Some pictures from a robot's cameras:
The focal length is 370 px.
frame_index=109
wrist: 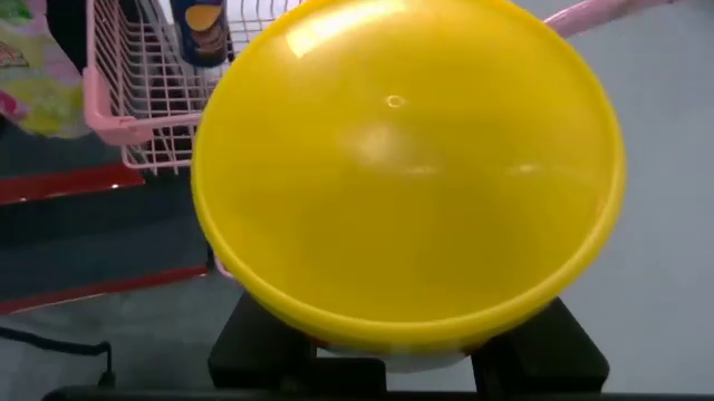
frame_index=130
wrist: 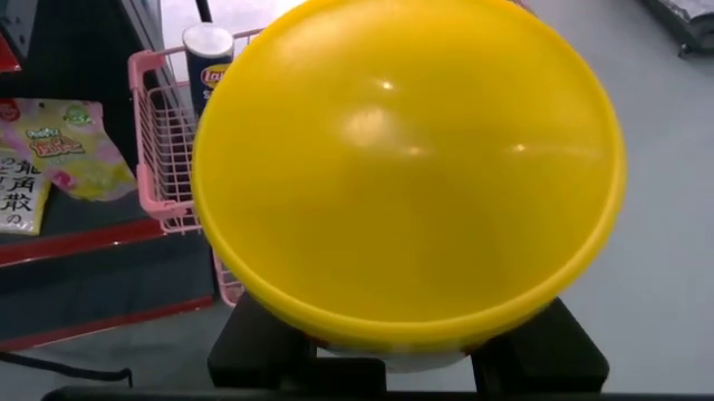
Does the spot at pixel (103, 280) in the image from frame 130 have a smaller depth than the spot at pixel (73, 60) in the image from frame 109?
no
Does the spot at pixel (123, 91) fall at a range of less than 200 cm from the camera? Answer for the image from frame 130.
yes
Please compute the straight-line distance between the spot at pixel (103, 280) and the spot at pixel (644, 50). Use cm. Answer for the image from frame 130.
roughly 274.8 cm
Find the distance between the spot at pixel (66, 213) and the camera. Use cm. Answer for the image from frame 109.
roughly 88.9 cm
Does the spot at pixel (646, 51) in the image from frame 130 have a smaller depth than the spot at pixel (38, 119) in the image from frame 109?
no
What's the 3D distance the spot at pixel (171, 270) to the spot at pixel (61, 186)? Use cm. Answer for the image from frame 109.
roughly 37.6 cm
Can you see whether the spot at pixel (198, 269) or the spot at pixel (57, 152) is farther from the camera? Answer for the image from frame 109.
the spot at pixel (198, 269)
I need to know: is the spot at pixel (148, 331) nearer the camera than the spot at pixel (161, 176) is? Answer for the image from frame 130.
no
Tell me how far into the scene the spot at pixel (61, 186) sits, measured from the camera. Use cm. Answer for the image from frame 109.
roughly 54.9 cm
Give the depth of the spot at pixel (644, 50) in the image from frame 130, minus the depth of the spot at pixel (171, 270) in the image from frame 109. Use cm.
116.0 cm
